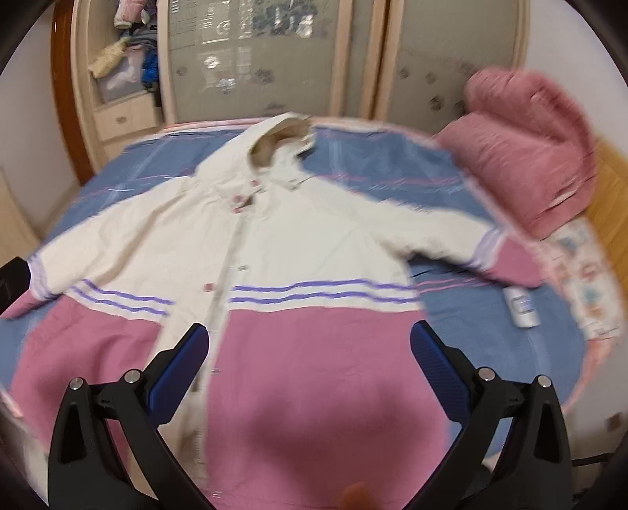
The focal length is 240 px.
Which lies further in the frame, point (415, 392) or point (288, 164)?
point (288, 164)

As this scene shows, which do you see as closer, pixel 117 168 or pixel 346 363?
pixel 346 363

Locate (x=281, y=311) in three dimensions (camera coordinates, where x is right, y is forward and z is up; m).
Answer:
(-0.037, 0.296, -0.070)

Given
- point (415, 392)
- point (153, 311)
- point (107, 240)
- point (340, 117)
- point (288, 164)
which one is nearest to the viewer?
point (415, 392)

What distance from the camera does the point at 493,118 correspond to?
59.5 cm

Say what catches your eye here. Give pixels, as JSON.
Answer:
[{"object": "small white remote", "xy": [522, 306]}]

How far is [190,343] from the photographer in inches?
3.51

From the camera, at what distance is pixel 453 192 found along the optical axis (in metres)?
0.594

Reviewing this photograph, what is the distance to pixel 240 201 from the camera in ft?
1.501

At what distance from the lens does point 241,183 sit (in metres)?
0.457

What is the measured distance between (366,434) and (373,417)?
2.1 cm

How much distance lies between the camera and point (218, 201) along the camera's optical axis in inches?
17.39

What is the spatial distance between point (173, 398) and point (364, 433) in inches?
8.18

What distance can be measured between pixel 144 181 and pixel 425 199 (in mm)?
747

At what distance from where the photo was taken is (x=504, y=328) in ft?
1.011

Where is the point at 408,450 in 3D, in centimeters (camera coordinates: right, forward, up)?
(10.3, 17.7, -20.5)

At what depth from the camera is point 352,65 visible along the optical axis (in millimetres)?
812

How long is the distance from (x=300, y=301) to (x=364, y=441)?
0.622 feet
